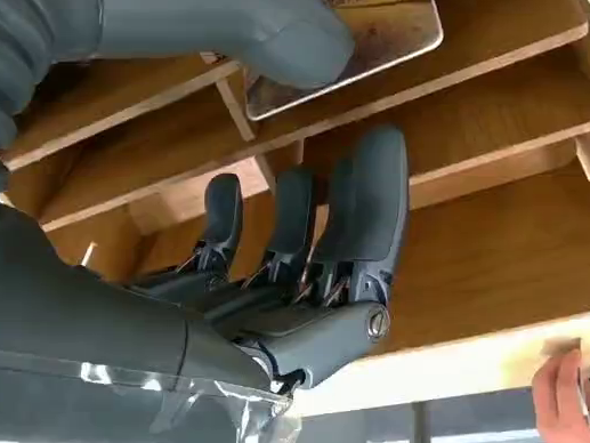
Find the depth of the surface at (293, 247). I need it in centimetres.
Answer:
17.4 centimetres
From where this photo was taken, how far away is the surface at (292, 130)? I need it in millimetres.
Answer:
156 millimetres
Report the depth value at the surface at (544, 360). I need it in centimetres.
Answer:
49.7 centimetres
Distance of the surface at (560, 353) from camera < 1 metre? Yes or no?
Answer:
Yes
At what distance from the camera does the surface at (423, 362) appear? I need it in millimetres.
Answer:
515 millimetres
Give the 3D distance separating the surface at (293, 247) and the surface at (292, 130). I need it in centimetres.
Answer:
4.1 centimetres
